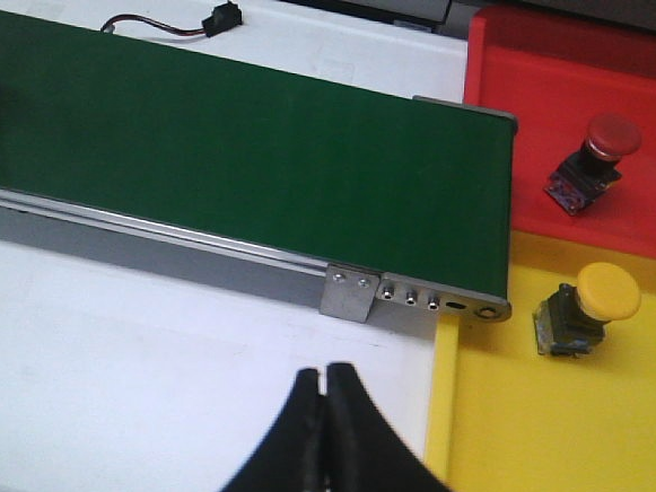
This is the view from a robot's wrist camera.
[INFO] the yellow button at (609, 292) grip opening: 3.7 centimeters.
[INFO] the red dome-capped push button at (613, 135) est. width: 3.6 centimeters.
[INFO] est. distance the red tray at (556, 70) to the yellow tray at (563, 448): 36.0 centimeters.
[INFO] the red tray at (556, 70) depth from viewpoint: 54.0 centimeters.
